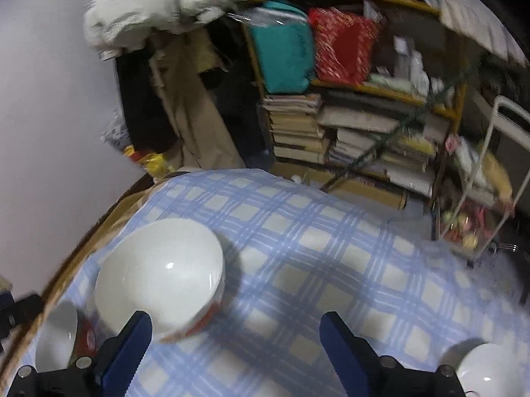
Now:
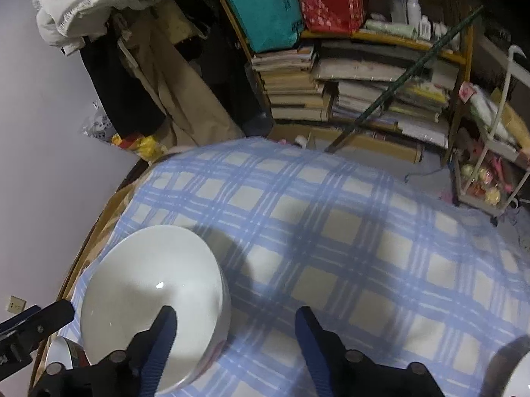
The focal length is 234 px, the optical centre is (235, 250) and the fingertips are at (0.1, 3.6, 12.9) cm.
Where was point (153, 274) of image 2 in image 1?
[165, 257]
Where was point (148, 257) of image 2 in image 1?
[163, 243]
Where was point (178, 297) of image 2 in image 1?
[180, 279]
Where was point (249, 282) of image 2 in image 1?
[239, 273]
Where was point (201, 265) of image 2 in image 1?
[208, 252]
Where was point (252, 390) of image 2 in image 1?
[233, 356]
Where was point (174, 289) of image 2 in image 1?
[179, 272]
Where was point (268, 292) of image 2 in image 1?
[254, 281]
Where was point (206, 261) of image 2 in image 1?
[213, 249]
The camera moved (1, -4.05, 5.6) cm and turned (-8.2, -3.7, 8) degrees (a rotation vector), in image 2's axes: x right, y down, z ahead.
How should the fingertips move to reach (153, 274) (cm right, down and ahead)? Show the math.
Match in image 1: (165, 257)
Lens distortion: small
Without the rotation = (165, 257) rotated by (8.2, 3.7, -8) degrees = (180, 232)
Disparity in y = 232 − 274 = -42 px
Pixels from centre = 232 − 250 = -18 px
Depth = (focal length × move down − pixels from centre × move ahead) / disparity = (234 × (-4.05) − (-18) × 5.6) / (-42) = (-947.7 − (-100.8)) / (-42) = -846.9 / (-42) = 20.2 cm
Right of the camera ≈ -7.4 cm
Down from the camera ≈ 2.2 cm
From the fingertips = (right, down, depth) − fingertips = (-7.4, 2.2, 20.2) − (0.1, 3.6, 12.9) = (-7.5, -1.4, 7.3) cm
If I closed now, would that point be between the fingertips? no
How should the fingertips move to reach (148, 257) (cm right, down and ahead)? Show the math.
Match in image 1: (163, 243)
Lens distortion: small
Without the rotation = (163, 243) rotated by (8.2, 3.7, -8) degrees = (176, 219)
Disparity in y = 219 − 257 = -38 px
Pixels from centre = 219 − 250 = -31 px
Depth = (focal length × move down − pixels from centre × move ahead) / disparity = (234 × (-4.05) − (-31) × 5.6) / (-38) = (-947.7 − (-173.6)) / (-38) = -774.1 / (-38) = 20.4 cm
Right of the camera ≈ -8.0 cm
Down from the camera ≈ 0.7 cm
From the fingertips = (right, down, depth) − fingertips = (-8.0, 0.7, 20.4) − (0.1, 3.6, 12.9) = (-8.1, -2.9, 7.5) cm
If I closed now, would that point be between the fingertips? no
